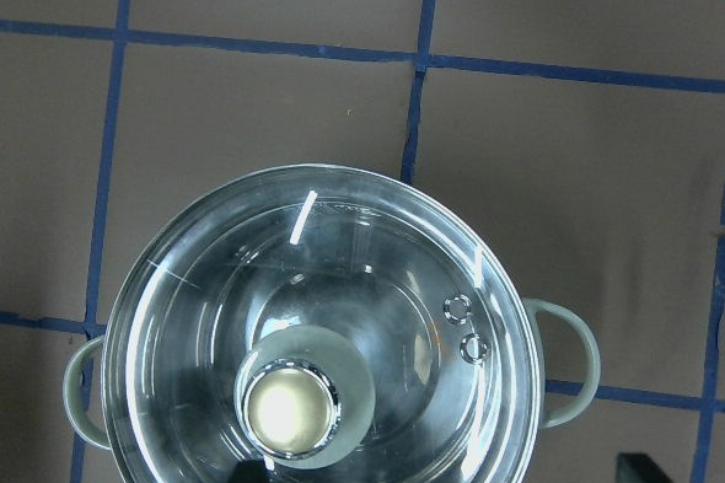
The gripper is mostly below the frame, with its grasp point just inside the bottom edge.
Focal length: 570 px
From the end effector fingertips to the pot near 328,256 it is 0.257 m.
